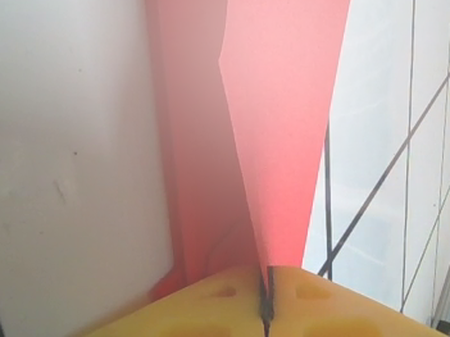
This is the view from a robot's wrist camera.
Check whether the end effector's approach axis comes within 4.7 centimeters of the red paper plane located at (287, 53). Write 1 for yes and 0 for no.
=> 1
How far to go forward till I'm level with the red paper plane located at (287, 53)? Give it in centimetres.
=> 3.1 centimeters
